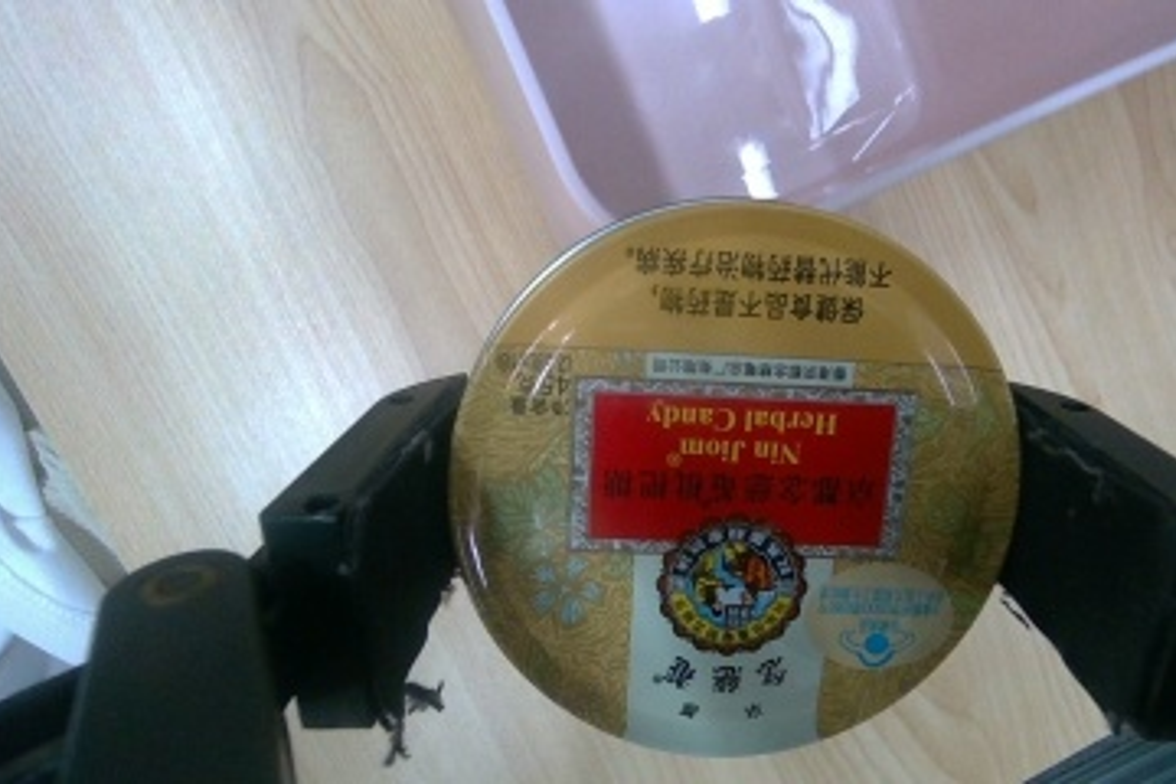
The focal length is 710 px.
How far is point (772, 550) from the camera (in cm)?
8.1
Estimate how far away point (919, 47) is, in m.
0.25
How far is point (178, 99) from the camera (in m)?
0.22
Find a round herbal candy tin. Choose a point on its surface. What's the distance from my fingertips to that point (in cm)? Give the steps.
Where the fingertips would meet: pixel (707, 446), depth ~ 11.2 cm
Round herbal candy tin: pixel (736, 442), depth ~ 7.9 cm
Forward = object depth - fingertip depth = 7.9 - 11.2 = -3.3 cm
Right of the fingertips ~ 0.1 cm
Down from the fingertips ~ -0.3 cm
Total distance = sqrt(forward**2 + right**2 + down**2) = sqrt((-3.3)**2 + 0.1**2 + (-0.3)**2) = 3.3 cm
